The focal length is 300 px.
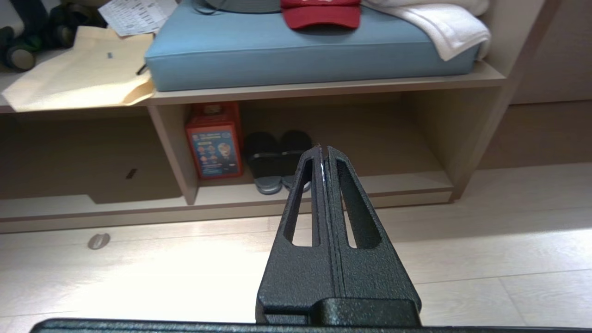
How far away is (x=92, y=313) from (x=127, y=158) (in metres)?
0.504

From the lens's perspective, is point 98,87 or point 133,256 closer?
point 98,87

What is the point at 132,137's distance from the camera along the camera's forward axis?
110.5 centimetres

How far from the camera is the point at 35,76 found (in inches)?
26.55

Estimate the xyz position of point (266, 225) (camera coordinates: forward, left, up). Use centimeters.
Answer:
(90.8, 9.3, -17.3)

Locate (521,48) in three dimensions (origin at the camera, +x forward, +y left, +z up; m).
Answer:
(0.629, -0.470, 0.251)

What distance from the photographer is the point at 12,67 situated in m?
0.728

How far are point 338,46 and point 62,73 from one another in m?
0.643

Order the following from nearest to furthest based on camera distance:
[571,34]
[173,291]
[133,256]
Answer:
[173,291] < [133,256] < [571,34]

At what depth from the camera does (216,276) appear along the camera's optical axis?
0.792 m

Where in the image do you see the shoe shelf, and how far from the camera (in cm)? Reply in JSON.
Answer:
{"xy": [323, 85], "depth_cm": 66.2}

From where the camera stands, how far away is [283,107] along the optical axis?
1.219 meters

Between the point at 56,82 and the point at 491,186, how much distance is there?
1269 mm

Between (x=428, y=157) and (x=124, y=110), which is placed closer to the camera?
(x=428, y=157)

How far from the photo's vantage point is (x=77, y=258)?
832mm

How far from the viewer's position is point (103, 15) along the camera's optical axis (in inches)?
34.78

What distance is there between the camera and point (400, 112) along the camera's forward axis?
119.4 cm

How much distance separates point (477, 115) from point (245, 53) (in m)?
0.607
